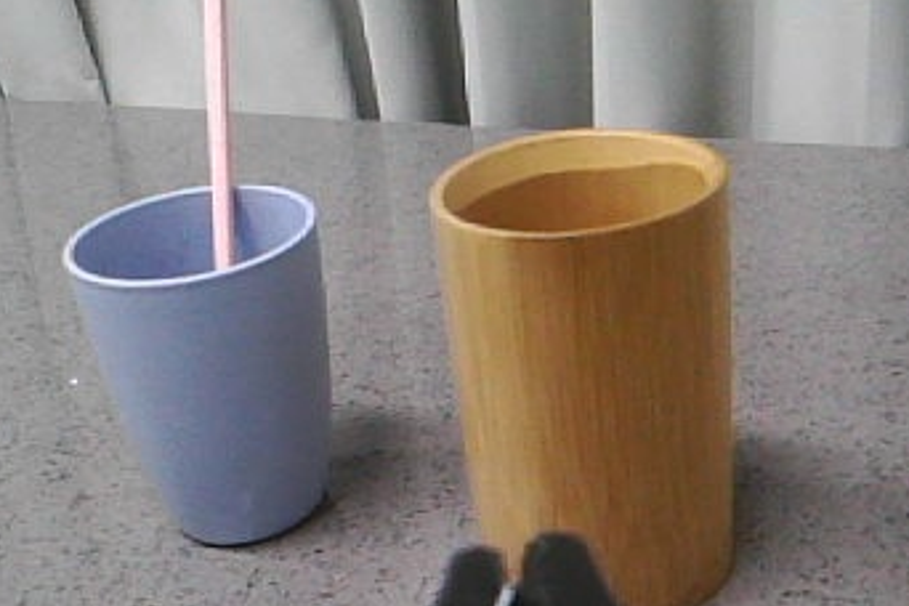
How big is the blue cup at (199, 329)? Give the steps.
Actual span ≈ 12.0 cm
Edge pixels: (184, 188), (223, 542)
Apparent span = √((223 - 184)² + (542 - 188)²) = 356 px
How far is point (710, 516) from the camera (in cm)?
37.9
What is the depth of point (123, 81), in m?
0.915
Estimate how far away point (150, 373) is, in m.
0.397
